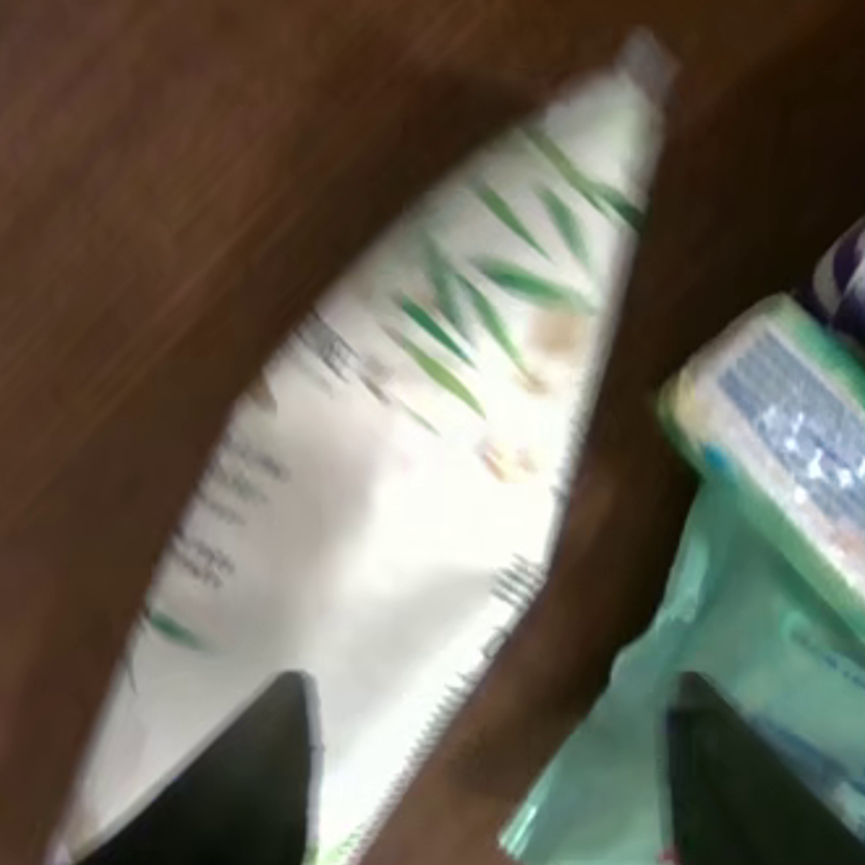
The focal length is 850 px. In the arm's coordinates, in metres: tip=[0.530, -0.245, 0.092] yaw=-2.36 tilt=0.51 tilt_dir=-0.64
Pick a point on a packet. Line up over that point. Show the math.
Packet: at (356, 563)
Where the gripper would land: (506, 623)
Gap right in the picture ≈ -0.025 m
Gap up in the picture ≈ 0.011 m
Picture right, in the arm's axes = (cos(yaw), sin(yaw)) = (cos(-2.36), sin(-2.36)) = (-0.710, -0.704)
Picture up, in the arm's axes = (-sin(yaw), cos(yaw)) = (0.704, -0.710)
Move = gap right × picture right + gap up × picture up = -0.025 × (-0.710, -0.704) + 0.011 × (0.704, -0.710) = (0.025, 0.010) m
Target = tip + move = (0.530, -0.245) + (0.025, 0.010) = (0.555, -0.235) m
Distance to move = √(0.025² + 0.010²) = 0.027 m
Lined up already (within 0.02 m)? 0.027 ≥ 0.02, so no
